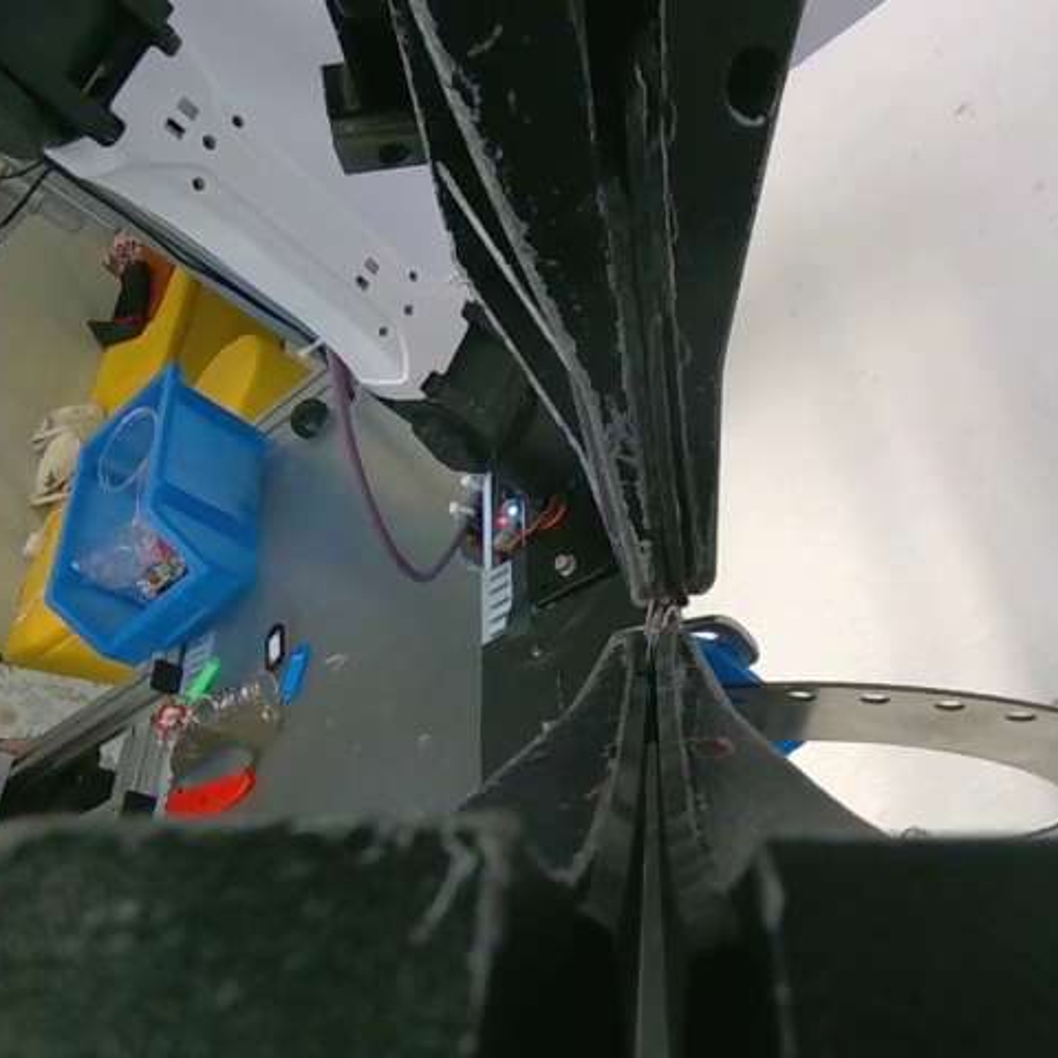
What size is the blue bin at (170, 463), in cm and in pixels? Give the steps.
Actual span ≈ 24.2 cm
Opposite edges: (63, 618), (253, 428)
Span in the image = √((253 − 63)² + (618 − 428)²) = 269 px
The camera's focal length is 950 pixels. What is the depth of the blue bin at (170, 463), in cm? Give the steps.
Distance from the camera = focal length × actual span / span in the image = 950 × 24.2 / 269 = 85.5 cm
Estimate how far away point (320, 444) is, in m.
0.887
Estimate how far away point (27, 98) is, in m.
0.369
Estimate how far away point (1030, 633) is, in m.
0.405
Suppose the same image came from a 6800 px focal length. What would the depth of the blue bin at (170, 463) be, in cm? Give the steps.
Distance from the camera = focal length × actual span / span in the image = 6800 × 24.2 / 269 = 611.7 cm
